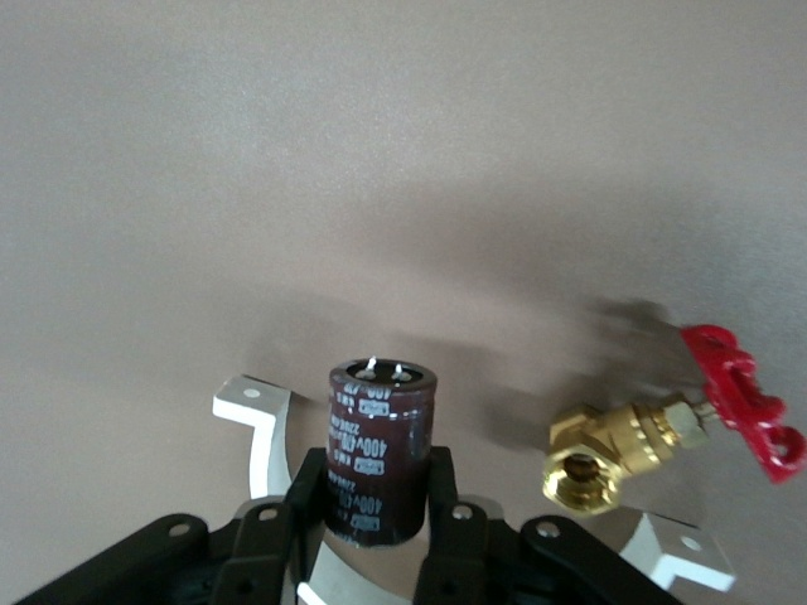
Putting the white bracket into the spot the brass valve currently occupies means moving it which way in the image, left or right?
right

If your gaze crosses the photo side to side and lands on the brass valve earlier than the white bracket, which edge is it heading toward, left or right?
left

